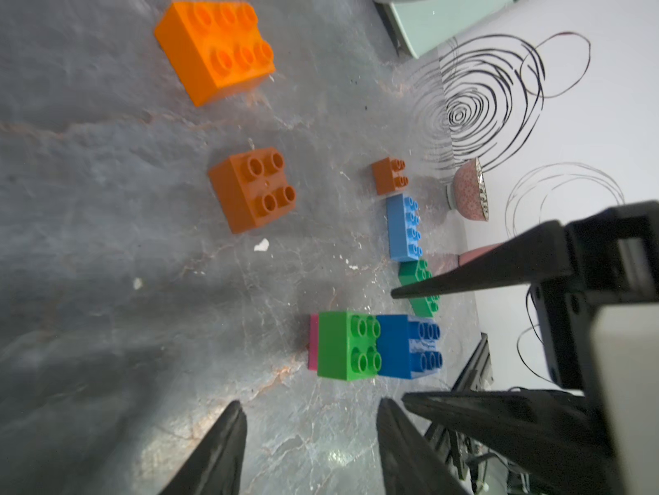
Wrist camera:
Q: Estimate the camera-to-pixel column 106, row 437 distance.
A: It's roughly 8.3 centimeters from the lens.
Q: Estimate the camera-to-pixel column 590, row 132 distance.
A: It's roughly 59.9 centimeters from the lens.
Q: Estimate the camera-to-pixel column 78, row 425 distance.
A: It's roughly 7.8 centimeters from the lens.
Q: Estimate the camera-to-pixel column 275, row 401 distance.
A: It's roughly 14.2 centimeters from the lens.
